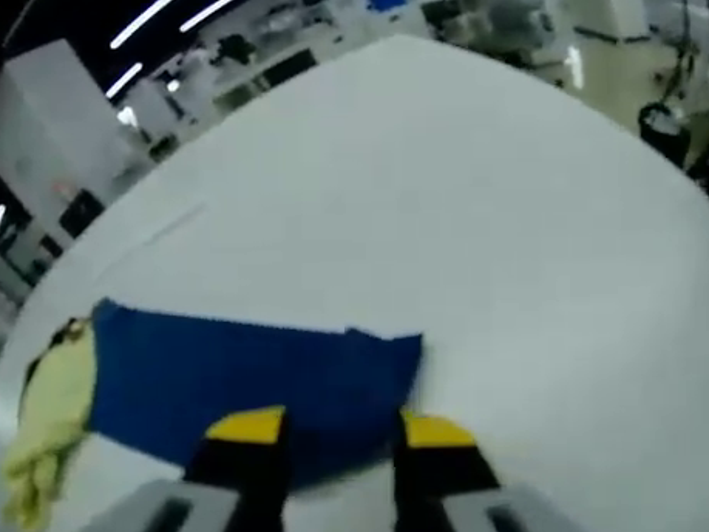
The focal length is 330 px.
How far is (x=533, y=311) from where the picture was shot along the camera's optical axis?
5.42 inches

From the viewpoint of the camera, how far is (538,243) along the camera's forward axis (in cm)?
16.0

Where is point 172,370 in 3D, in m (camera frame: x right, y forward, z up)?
(-0.138, 0.212, -0.081)

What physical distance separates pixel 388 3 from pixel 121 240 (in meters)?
2.285

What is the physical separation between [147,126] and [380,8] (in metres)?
1.930

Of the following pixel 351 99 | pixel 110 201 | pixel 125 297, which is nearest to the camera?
pixel 125 297

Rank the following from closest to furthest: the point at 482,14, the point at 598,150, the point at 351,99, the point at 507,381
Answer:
the point at 507,381
the point at 598,150
the point at 351,99
the point at 482,14

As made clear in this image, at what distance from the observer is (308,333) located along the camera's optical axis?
0.184 meters

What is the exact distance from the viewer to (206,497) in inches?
2.12

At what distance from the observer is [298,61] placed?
103.31 inches

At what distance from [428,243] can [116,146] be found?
9.415 ft

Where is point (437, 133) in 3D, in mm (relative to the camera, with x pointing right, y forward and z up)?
(78, 276, 121)

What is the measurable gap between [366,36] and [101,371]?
225.0 cm

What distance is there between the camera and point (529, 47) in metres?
1.455

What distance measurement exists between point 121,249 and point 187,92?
2.018 metres

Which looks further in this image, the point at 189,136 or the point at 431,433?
the point at 189,136

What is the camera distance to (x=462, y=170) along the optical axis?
227 millimetres

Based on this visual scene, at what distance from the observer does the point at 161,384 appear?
20.6 centimetres

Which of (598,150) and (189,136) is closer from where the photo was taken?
(598,150)

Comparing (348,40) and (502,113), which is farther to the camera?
(348,40)

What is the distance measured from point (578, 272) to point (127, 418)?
32.6 cm

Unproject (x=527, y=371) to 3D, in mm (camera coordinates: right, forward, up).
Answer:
(75, 121, -46)

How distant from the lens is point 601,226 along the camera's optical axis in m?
0.145
